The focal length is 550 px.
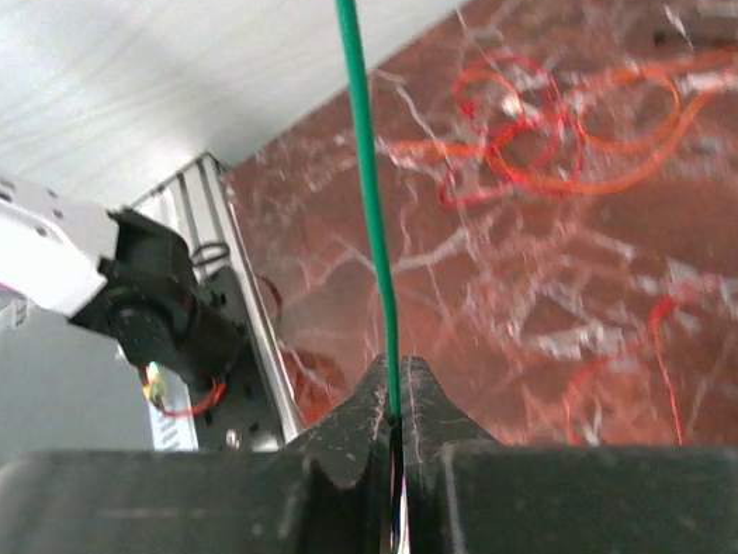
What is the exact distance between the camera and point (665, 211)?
0.369 metres

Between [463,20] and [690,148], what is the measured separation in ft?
1.021

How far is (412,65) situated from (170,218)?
1.067 ft

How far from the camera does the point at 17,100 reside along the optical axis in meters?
0.591

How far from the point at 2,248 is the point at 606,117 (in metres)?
0.430

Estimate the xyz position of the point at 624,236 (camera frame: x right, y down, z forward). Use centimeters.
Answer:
(17.8, -2.8, 37.3)

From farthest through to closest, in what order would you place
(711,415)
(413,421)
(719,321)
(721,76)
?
1. (721,76)
2. (719,321)
3. (711,415)
4. (413,421)

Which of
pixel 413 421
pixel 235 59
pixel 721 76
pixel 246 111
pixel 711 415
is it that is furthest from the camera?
pixel 246 111

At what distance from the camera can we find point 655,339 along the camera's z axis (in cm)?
32.6

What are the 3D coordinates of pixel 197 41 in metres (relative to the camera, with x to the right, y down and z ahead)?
(-0.182, -0.251, 0.608)

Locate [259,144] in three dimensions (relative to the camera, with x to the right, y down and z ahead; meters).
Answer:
(-0.138, -0.167, 0.714)

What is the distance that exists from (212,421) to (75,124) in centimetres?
38.8

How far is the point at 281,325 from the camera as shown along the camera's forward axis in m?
0.482

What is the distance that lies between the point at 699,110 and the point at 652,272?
0.144 metres

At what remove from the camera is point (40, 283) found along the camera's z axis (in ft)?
1.126

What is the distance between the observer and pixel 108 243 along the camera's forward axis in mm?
367

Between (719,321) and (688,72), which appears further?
(688,72)

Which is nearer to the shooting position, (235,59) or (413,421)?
(413,421)

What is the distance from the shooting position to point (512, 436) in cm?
33.6

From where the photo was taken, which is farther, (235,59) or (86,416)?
(235,59)

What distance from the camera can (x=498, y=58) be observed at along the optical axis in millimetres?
540

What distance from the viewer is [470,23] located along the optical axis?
0.591 meters

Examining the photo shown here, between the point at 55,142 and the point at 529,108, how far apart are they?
50.9cm
